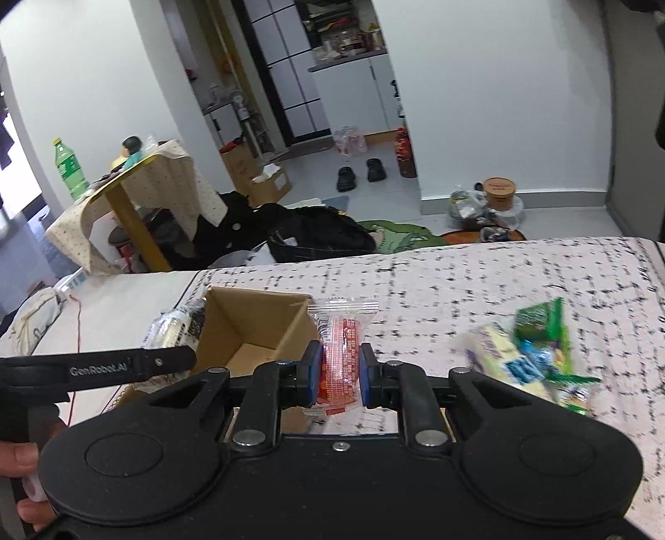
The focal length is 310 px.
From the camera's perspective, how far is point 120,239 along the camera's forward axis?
1305mm

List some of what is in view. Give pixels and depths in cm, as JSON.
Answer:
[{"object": "red packet", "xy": [342, 353], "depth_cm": 13.1}]

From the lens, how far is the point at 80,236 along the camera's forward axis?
2.035 feet

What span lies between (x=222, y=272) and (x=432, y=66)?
1.033 metres

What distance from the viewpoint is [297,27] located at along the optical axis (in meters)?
2.204

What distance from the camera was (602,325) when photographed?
235 millimetres

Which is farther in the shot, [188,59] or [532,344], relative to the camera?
[188,59]

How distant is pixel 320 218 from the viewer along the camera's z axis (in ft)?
3.886

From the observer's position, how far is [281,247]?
3.500 feet

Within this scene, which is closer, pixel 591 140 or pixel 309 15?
pixel 591 140

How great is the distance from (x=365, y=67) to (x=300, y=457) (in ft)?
8.214

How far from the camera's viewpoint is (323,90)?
2177mm

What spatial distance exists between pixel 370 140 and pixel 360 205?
1036mm

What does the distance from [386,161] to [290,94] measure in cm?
152.7

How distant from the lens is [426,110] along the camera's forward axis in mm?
1073

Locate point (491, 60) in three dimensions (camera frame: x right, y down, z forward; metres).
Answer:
(0.553, -0.792, 0.849)

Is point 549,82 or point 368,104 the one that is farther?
point 368,104

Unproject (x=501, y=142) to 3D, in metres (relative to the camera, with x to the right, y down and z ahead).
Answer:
(0.647, -0.536, 1.057)
